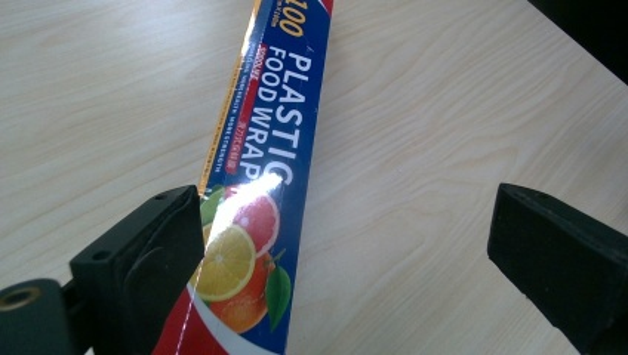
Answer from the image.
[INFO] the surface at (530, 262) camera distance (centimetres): 7.9
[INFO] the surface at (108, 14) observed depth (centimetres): 23.8
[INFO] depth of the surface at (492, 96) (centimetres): 28.4
